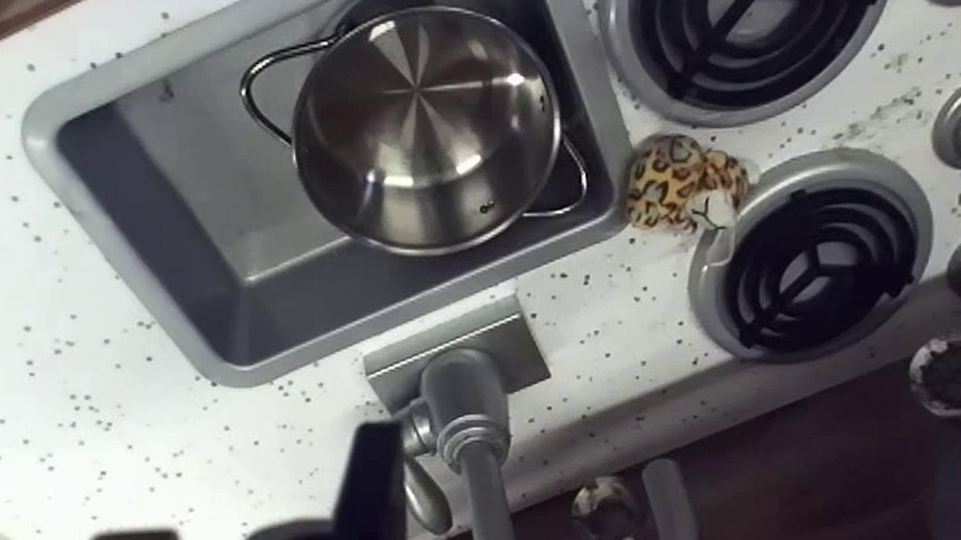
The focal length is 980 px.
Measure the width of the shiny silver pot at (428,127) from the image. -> 13.0 cm
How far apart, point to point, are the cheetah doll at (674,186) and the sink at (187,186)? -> 26.4 cm
